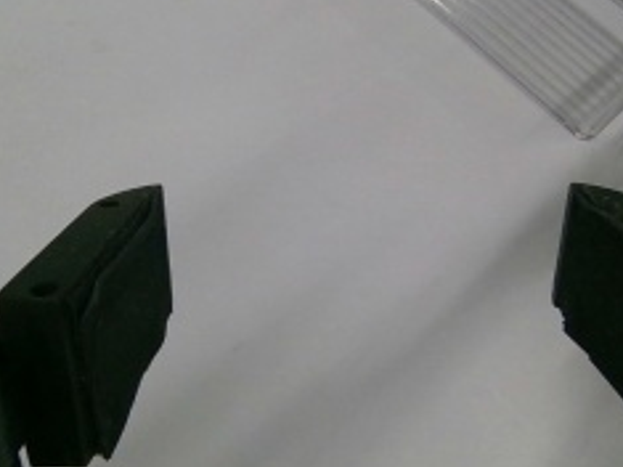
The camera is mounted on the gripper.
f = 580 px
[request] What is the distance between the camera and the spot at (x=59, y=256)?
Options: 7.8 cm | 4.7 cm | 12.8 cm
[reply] 7.8 cm
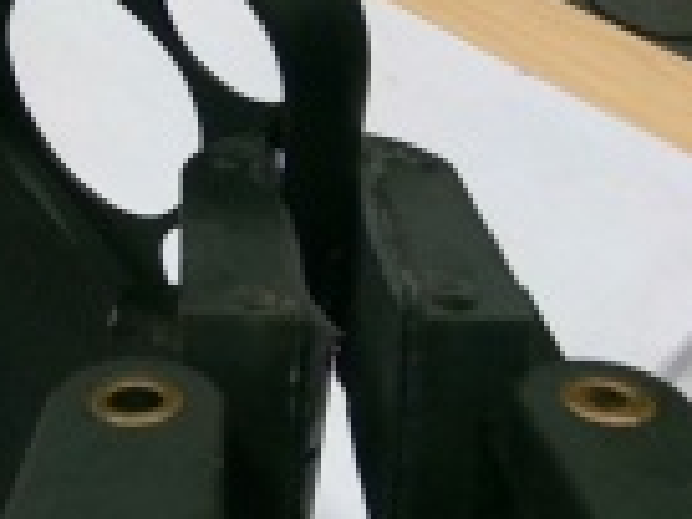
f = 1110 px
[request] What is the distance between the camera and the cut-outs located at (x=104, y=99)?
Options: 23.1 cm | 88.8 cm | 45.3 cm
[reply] 45.3 cm
